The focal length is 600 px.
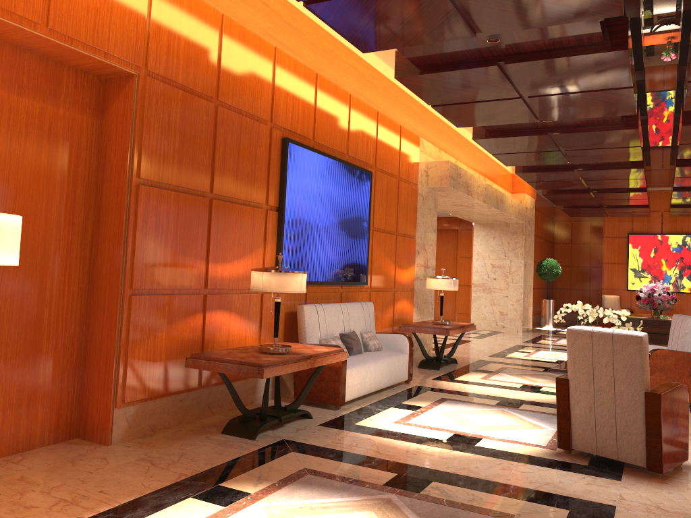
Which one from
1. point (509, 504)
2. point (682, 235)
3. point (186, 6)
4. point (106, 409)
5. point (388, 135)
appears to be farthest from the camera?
point (682, 235)

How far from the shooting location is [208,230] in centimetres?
500

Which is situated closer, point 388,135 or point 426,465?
point 426,465

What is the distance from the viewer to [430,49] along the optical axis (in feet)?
18.2

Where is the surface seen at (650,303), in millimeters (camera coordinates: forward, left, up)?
(10569, -5397, -1216)

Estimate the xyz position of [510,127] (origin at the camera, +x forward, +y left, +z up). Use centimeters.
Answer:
(822, -227, 148)

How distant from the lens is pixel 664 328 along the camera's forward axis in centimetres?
1002

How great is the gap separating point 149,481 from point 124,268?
1483 mm

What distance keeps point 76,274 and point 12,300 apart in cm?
50

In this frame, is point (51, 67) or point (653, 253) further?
point (653, 253)

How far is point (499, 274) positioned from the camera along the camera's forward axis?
15.2 meters

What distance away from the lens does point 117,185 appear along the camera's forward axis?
169 inches

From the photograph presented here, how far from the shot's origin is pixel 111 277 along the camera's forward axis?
4.26 metres

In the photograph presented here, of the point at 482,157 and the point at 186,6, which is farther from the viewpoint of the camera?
the point at 482,157

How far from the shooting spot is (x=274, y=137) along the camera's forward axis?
5.81m

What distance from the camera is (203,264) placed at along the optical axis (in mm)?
4919

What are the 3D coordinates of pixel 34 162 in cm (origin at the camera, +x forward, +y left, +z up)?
(399, 207, 49)

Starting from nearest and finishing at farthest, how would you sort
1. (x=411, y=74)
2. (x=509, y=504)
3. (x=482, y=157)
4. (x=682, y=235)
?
(x=509, y=504)
(x=411, y=74)
(x=482, y=157)
(x=682, y=235)

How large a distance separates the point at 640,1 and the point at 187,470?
19.7 feet

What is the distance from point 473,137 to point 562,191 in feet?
19.0

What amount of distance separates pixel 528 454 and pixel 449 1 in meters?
3.37

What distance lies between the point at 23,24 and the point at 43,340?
6.68 ft

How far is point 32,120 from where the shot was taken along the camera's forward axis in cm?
397
